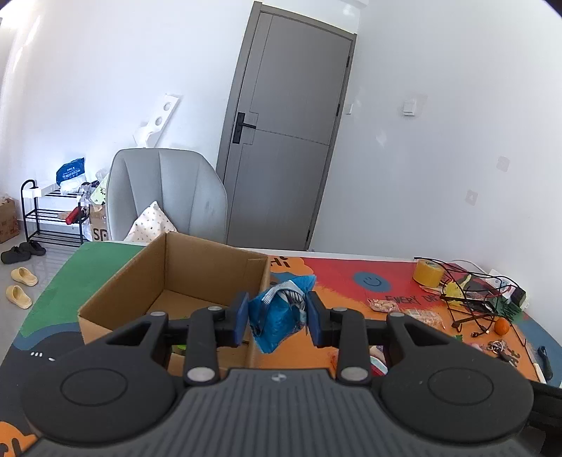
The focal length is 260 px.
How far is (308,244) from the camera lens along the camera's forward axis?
7.386 feet

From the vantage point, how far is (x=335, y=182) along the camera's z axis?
6.192 feet

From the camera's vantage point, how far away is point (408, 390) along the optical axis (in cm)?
5.0

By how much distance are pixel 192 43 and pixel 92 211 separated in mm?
1328

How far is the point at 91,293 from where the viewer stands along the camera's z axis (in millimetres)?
316

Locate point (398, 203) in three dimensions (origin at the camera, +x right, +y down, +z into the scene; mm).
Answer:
(617, -166, 1243)

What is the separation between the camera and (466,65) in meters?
0.742

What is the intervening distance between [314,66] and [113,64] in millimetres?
1502

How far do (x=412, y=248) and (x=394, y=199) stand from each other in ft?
0.964

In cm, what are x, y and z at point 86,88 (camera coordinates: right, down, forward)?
(-140.2, -107.2, 129.6)

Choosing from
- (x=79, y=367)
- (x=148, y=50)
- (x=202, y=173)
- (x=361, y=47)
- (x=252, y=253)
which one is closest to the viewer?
(x=79, y=367)

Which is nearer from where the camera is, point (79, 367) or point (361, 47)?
point (79, 367)

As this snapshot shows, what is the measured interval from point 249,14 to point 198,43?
0.435m

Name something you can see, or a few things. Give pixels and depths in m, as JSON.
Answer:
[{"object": "grey chair", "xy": [164, 197], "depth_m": 0.867}, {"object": "open cardboard box", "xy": [182, 281], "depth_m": 0.360}, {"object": "grey door", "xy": [287, 140], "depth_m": 1.866}, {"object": "crumpled blue snack packet", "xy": [281, 312], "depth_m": 0.133}, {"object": "worktop", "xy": [337, 281], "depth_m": 0.524}]

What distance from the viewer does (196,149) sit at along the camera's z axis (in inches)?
67.72

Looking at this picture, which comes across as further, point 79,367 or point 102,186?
point 102,186

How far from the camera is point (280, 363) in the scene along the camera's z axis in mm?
296

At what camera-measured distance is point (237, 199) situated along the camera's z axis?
6.362ft
